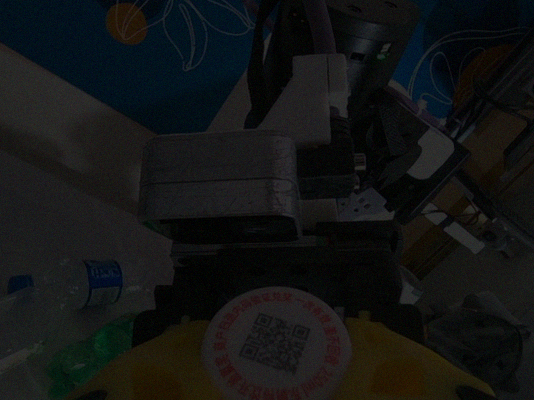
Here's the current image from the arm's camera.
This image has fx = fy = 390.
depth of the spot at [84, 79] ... 62.6 centimetres
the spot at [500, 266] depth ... 212.5 centimetres
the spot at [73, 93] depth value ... 63.5 centimetres
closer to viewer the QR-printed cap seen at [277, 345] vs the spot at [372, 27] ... the QR-printed cap seen at [277, 345]
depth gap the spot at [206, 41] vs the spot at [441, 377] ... 54.8 centimetres
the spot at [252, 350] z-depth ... 6.9 centimetres
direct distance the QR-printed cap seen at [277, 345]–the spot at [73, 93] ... 68.1 centimetres
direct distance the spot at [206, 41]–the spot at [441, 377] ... 62.9 centimetres
